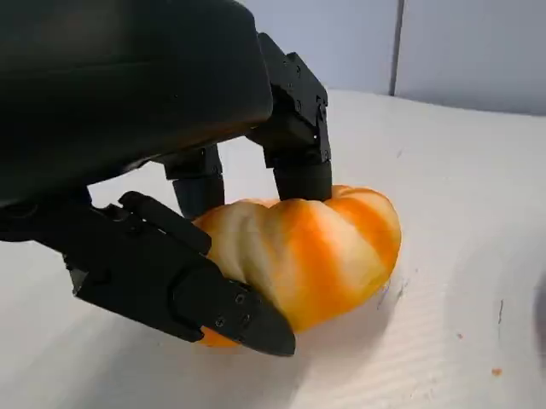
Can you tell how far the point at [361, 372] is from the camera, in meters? 0.148 m or so.
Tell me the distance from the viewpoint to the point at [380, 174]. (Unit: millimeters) Roughly 292 mm.
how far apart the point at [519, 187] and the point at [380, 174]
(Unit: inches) Looks like 4.2 in.
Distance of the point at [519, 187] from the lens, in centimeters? 26.3 cm or so.
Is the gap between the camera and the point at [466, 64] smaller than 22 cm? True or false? False
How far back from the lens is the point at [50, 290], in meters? The depth is 0.201 m.
